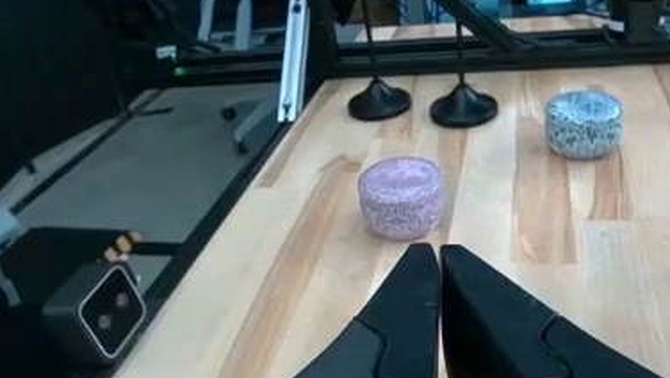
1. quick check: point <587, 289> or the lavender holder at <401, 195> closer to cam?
point <587, 289>
